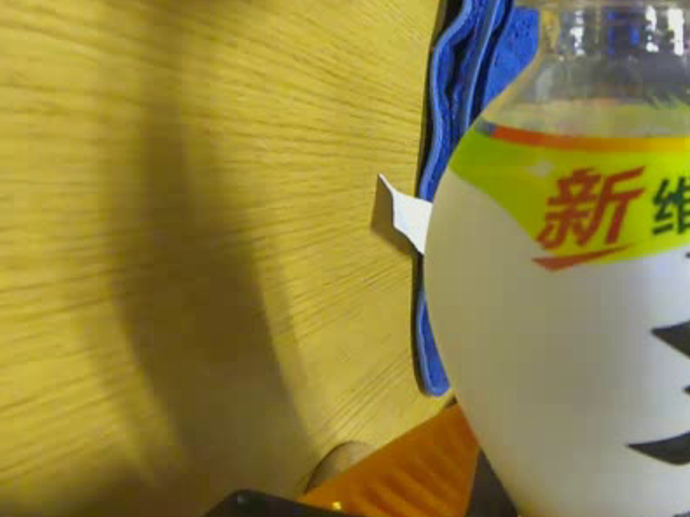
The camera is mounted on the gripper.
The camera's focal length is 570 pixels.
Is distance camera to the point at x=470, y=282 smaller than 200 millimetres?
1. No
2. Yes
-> 2. Yes
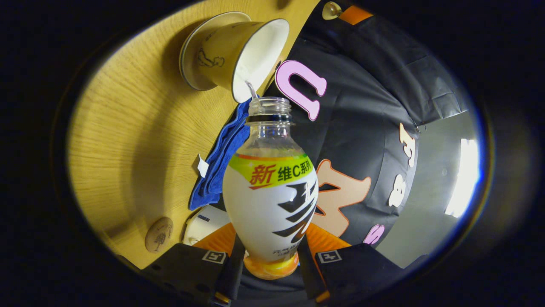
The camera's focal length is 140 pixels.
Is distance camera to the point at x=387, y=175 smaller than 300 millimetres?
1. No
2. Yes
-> 1. No
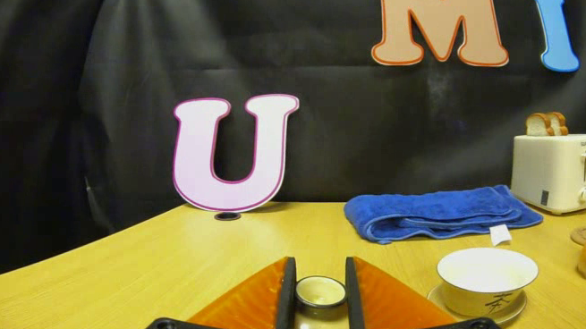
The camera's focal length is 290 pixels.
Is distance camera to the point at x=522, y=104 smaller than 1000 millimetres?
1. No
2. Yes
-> 2. Yes
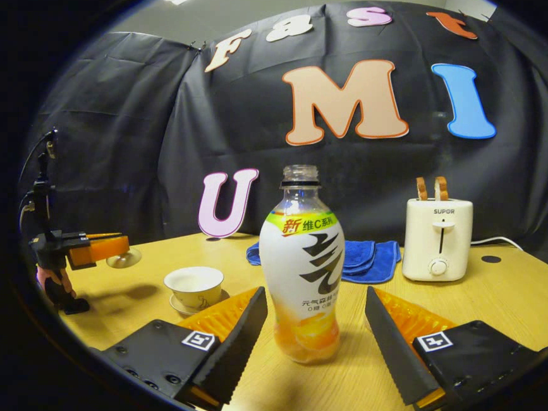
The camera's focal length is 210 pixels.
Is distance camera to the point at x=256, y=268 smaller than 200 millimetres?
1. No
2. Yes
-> 1. No
